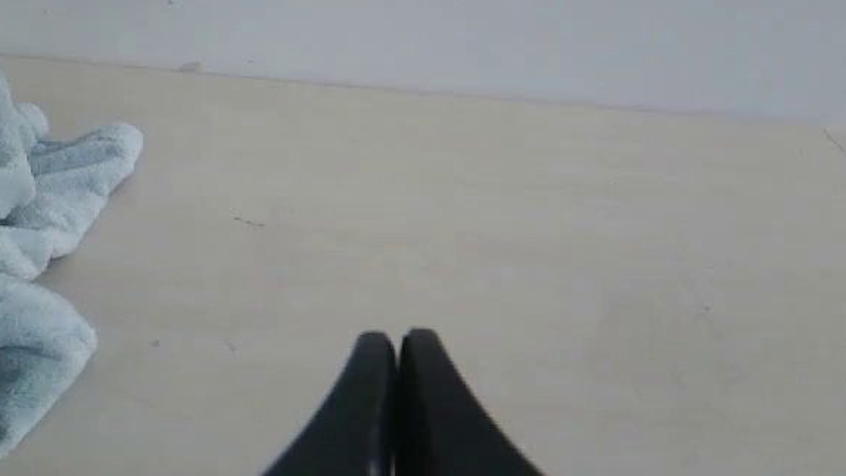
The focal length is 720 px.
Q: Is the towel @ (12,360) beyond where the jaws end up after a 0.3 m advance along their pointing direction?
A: nope
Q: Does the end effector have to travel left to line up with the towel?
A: yep
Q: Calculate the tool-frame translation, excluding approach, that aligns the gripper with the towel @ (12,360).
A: left by 0.177 m / down by 0.120 m
